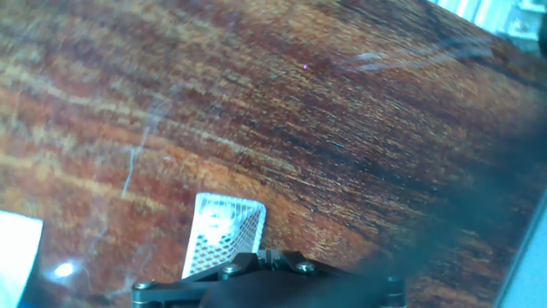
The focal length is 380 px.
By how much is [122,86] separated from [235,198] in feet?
0.414

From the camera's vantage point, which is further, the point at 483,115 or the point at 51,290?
the point at 483,115

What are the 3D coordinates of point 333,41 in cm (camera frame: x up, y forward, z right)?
(9.2, 32.6, 4.9)

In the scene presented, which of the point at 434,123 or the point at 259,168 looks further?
the point at 434,123

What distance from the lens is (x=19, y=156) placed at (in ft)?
0.959

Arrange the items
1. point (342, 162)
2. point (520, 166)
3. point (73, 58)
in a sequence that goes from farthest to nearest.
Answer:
point (520, 166)
point (342, 162)
point (73, 58)

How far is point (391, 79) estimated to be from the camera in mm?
341

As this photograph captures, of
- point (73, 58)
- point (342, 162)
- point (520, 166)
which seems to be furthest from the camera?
point (520, 166)

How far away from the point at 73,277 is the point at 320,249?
0.207 meters

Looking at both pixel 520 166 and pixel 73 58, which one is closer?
pixel 73 58

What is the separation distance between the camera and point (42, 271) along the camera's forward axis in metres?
0.307

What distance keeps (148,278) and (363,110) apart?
0.233 m

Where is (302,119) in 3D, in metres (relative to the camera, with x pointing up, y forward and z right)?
(0.027, 0.331, 0.023)

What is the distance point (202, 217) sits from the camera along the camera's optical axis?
31.6cm

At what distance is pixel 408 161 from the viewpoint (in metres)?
0.355

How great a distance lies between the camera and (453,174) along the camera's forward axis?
0.366 meters

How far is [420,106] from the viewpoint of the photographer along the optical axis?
0.350 m

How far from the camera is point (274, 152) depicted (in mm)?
330

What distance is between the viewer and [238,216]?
0.313 m

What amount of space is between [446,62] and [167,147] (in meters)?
0.256

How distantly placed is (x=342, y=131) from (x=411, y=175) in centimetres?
8.0

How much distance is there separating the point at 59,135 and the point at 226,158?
0.127m

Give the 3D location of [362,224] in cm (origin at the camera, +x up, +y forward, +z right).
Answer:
(-6.8, 35.6, 8.0)
